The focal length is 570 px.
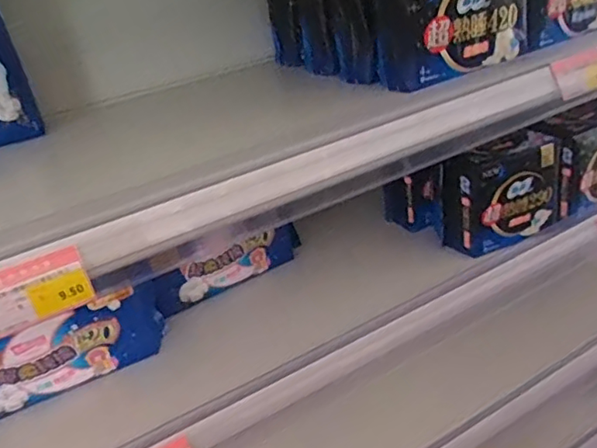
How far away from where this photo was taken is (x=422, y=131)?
1.575ft

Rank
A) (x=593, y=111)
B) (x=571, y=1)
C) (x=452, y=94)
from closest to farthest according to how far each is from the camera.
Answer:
(x=452, y=94) < (x=571, y=1) < (x=593, y=111)

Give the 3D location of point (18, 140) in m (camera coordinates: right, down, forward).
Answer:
(-0.281, -0.084, 0.583)

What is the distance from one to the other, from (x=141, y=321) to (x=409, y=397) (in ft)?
1.355

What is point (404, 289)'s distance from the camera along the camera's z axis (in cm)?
73.8

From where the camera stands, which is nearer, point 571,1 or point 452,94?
point 452,94

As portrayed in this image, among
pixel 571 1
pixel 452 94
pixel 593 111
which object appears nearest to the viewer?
pixel 452 94

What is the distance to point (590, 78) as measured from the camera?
0.545m

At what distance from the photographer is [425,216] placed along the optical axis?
70.1 centimetres

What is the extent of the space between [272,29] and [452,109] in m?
0.290

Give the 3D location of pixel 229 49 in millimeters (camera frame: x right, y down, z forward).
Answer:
(-84, -215, 699)

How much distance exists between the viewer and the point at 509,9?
51.8 centimetres

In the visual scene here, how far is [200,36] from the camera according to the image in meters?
0.682

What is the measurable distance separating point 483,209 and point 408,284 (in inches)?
7.02

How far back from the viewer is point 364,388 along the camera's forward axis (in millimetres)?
780

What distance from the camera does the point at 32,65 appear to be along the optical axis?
59.9 cm

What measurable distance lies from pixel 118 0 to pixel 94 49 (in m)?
0.060

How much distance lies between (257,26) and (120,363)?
1.375 ft

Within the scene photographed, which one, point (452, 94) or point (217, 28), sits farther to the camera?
point (217, 28)

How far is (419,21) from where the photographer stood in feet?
1.598

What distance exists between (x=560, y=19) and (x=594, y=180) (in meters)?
0.192

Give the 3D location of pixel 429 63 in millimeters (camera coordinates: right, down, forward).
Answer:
(118, -144, 502)

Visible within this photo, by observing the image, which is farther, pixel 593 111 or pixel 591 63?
pixel 593 111
